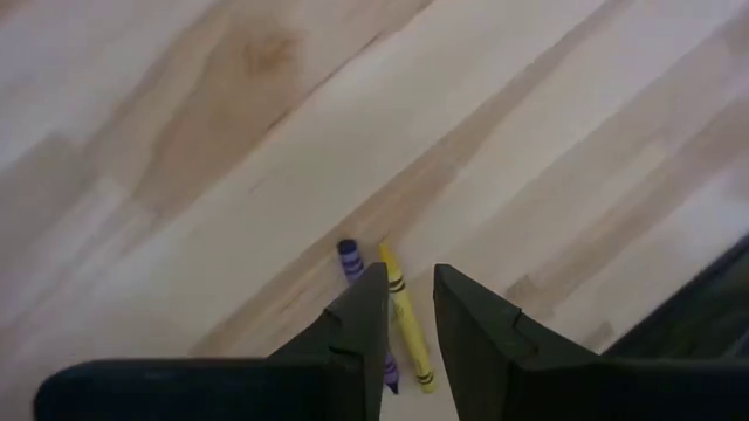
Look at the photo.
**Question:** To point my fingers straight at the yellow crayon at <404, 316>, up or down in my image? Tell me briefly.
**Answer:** The answer is down.

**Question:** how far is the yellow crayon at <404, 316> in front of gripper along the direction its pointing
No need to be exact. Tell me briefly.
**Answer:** I'd say 53 millimeters.

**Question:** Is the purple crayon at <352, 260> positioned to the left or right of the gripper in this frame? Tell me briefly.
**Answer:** Left, I think.

